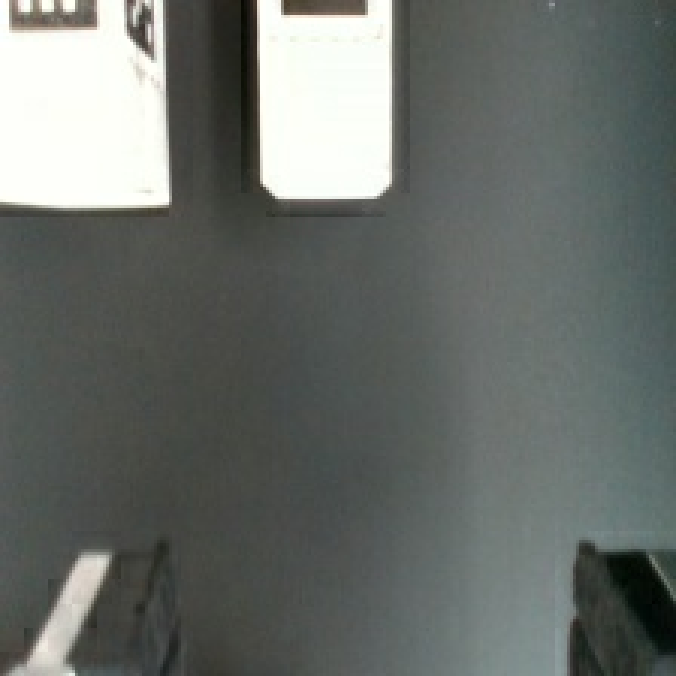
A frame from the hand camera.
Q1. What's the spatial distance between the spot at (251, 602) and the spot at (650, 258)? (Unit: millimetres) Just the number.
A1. 135

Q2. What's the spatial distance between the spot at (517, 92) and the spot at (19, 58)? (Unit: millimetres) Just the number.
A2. 128

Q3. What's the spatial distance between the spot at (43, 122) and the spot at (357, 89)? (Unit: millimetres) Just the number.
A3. 70

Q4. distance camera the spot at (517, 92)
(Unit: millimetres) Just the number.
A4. 141

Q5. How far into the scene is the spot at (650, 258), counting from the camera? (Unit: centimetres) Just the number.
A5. 14.6

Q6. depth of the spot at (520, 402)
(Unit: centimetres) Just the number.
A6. 14.5

